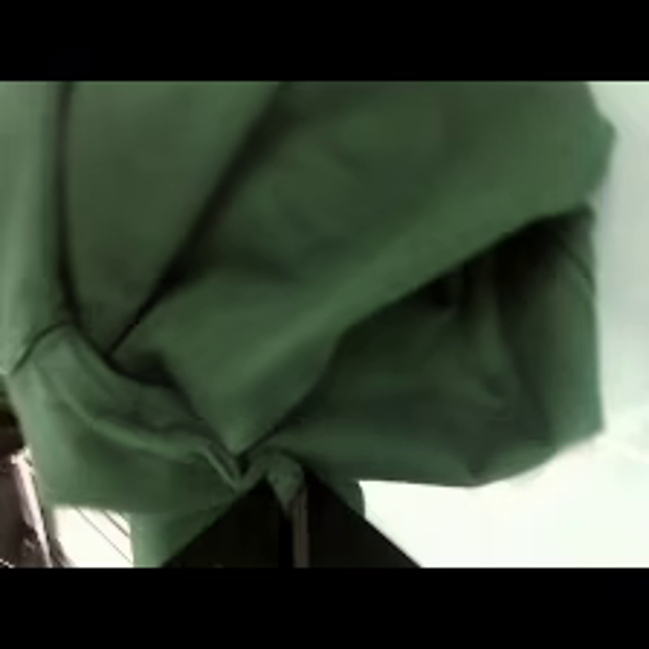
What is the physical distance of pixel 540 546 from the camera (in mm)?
194

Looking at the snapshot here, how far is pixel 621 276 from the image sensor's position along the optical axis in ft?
0.50

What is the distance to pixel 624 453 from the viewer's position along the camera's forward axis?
0.16m

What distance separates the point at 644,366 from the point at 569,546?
0.06 m

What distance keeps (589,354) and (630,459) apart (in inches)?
1.10

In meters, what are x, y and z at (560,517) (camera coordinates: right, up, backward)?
(0.078, -0.043, -0.186)

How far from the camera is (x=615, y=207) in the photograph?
147 millimetres

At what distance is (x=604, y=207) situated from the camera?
0.490 feet

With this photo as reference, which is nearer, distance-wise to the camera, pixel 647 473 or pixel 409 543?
pixel 647 473

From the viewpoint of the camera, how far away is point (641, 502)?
16.5cm

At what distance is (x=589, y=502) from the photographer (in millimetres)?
177

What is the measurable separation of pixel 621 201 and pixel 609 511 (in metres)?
0.08

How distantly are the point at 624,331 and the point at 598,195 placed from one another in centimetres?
3.2

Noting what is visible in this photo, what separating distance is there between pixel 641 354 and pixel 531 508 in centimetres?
5.9

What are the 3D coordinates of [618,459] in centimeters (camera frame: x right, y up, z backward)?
(8.4, -2.4, -16.6)

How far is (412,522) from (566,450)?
0.07 meters

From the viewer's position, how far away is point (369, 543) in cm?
14.1

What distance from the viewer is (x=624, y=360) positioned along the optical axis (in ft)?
0.51

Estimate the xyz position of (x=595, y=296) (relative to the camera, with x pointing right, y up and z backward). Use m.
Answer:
(0.074, 0.015, -0.157)
